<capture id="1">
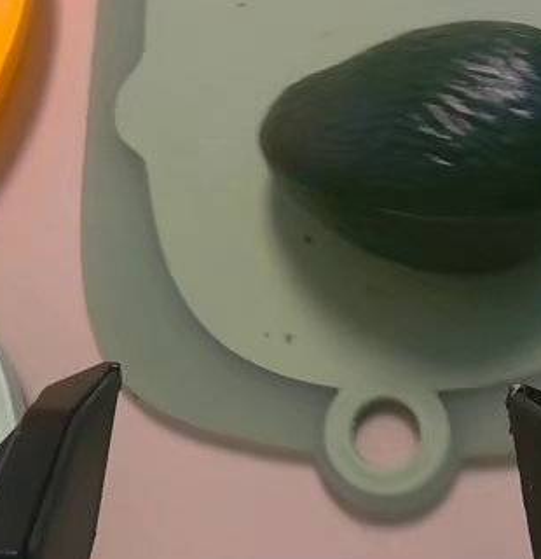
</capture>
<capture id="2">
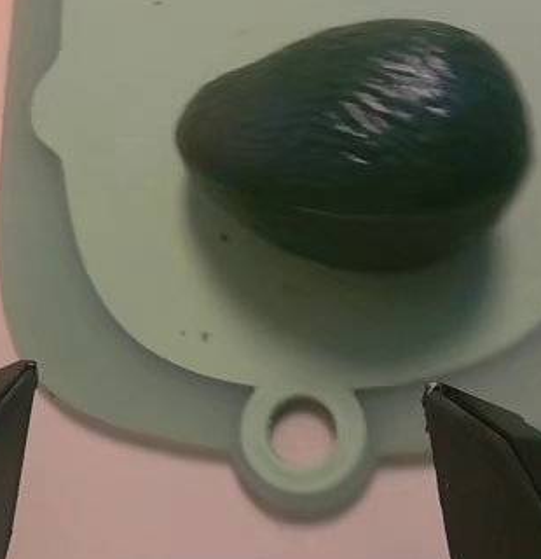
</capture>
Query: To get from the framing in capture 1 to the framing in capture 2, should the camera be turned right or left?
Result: right
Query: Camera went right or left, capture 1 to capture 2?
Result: right
